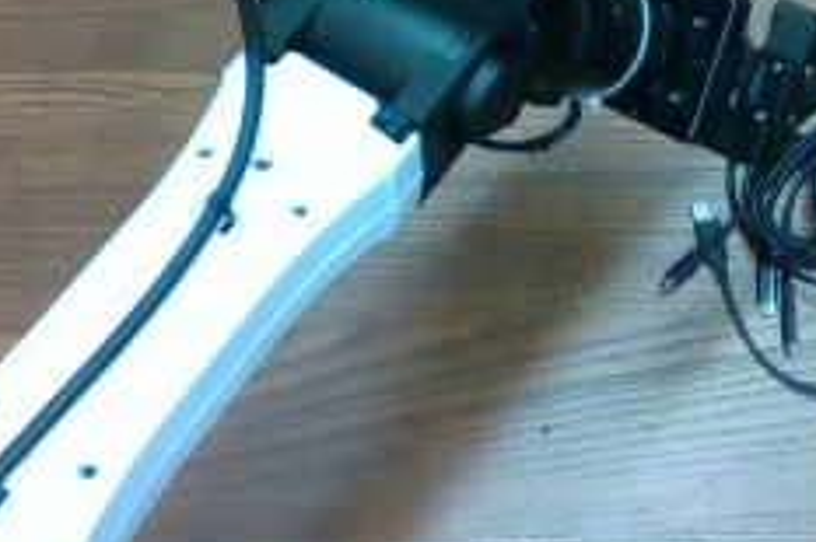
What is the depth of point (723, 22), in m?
0.624
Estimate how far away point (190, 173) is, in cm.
46.5
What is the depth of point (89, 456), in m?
0.421
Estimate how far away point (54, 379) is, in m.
0.429
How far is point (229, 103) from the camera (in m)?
0.477
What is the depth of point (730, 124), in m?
0.644
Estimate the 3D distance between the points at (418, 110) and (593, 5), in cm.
13.6
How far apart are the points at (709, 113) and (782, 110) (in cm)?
2.9
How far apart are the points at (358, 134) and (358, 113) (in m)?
0.007
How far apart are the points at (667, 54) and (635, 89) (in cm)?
1.9
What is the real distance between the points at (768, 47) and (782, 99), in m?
0.024
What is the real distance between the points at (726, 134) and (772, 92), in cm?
2.7
